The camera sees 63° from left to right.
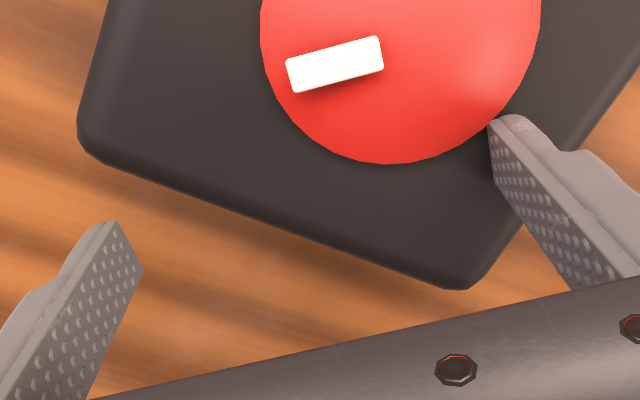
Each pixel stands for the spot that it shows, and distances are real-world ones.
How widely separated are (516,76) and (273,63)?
0.063 metres

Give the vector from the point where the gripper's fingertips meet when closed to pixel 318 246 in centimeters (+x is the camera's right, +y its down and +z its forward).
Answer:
(0.4, 1.9, 6.5)

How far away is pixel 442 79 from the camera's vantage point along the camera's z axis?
0.128 m

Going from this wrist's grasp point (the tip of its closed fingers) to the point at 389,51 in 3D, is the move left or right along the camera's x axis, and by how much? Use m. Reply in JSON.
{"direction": "right", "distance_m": 0.021}

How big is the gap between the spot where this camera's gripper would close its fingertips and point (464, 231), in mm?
51

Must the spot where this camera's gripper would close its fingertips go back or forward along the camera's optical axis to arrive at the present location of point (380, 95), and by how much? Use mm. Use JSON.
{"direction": "back", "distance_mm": 27}

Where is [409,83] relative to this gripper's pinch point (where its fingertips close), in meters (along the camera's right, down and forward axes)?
(0.027, -0.029, -0.028)

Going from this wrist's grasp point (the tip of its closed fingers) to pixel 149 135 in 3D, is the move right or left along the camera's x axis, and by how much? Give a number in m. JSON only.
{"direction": "left", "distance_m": 0.041}

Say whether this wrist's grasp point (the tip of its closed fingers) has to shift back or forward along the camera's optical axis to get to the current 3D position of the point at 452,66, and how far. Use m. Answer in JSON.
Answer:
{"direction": "back", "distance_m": 0.029}

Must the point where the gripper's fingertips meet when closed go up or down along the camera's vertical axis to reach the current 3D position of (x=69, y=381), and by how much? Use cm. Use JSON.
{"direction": "down", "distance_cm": 4.0}

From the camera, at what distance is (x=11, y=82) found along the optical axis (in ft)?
0.594

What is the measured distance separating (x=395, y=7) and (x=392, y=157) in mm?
41

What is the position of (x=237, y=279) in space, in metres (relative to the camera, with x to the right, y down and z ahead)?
(-0.036, 0.034, 0.226)

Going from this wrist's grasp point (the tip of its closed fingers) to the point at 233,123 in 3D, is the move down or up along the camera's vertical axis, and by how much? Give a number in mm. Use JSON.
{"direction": "up", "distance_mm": 21}

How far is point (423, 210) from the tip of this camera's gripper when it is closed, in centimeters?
3.6

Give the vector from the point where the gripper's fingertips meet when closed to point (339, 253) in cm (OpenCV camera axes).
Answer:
(1.3, 2.3, 6.7)

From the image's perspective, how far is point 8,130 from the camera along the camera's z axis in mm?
189

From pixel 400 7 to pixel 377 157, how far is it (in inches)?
1.60

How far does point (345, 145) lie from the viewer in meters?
0.141

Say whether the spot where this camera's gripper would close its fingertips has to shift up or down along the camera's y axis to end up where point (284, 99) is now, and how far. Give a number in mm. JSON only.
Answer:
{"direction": "up", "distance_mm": 26}
